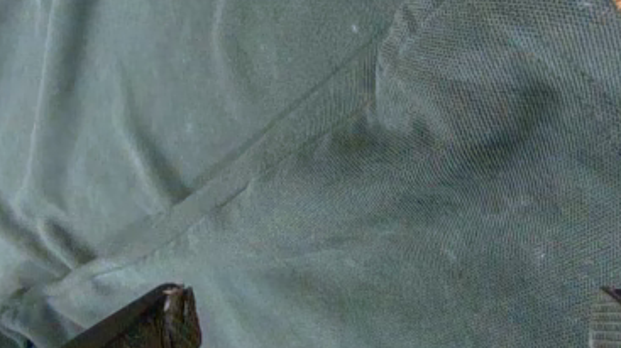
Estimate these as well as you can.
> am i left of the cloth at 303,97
No.
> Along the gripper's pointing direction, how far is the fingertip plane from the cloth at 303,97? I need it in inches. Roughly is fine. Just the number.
4
